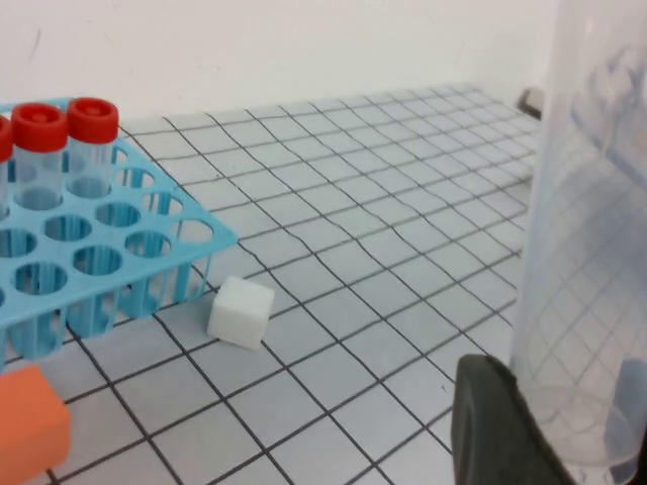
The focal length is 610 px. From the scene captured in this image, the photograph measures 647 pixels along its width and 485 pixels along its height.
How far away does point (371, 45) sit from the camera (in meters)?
0.84

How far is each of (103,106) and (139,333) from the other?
0.470 feet

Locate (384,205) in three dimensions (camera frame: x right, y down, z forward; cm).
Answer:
(6.1, -4.4, 63.3)

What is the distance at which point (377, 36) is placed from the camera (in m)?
0.84

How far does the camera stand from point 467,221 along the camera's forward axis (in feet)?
2.14

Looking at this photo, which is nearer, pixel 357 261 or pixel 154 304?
pixel 154 304

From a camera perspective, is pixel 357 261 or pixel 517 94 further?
pixel 517 94

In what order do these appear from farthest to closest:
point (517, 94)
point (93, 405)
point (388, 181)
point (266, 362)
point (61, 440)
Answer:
point (517, 94) > point (388, 181) > point (266, 362) > point (93, 405) > point (61, 440)

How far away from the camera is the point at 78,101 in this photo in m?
0.38

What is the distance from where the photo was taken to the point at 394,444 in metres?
0.37

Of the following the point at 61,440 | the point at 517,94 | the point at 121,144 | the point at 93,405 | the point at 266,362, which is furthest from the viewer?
the point at 517,94

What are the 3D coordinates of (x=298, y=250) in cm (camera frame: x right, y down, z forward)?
(-2.3, 0.2, 51.9)

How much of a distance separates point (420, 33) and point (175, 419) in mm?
727

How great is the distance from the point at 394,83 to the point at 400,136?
15.4 cm

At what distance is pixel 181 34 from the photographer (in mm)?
610

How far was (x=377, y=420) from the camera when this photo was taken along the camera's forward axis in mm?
385

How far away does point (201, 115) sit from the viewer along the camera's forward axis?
0.69 meters

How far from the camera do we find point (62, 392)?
1.103 ft

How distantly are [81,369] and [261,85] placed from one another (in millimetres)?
465

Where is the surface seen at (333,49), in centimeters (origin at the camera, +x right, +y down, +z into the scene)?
(0.9, -25.5, 78.8)

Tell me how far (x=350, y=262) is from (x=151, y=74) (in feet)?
0.92

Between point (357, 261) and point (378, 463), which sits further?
point (357, 261)
